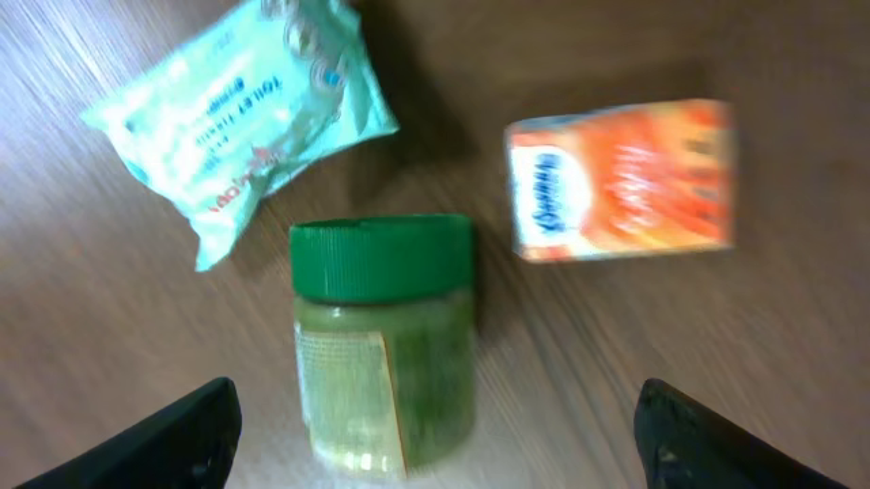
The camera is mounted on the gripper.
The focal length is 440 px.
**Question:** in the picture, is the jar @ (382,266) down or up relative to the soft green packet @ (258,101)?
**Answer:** down

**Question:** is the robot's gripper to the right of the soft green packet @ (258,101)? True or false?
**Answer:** true

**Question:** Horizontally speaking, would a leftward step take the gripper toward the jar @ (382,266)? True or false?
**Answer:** true

